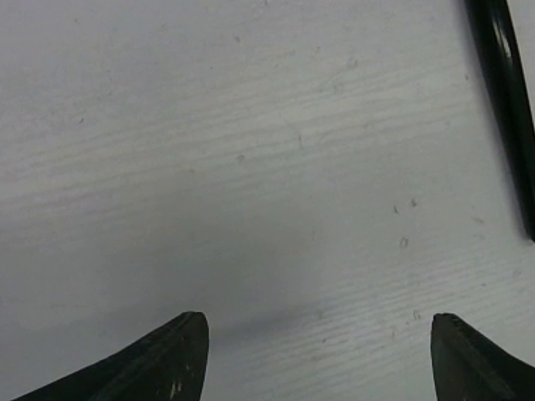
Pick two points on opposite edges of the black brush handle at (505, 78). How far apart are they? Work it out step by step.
True size ≈ 1.4 cm
Edge pixels: (487, 83), (523, 74)
Size in the image = sqrt((523 - 487)^2 + (83 - 74)^2) = 37 px
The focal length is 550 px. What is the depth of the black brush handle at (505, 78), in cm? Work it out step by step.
Depth = focal length * true size / size in the image = 550 * 1.4 / 37 = 20.8 cm
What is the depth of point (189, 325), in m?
0.136
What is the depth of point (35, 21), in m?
0.177
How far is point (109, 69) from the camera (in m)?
0.184
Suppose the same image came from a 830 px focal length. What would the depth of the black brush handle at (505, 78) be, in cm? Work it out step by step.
Depth = focal length * true size / size in the image = 830 * 1.4 / 37 = 31.4 cm
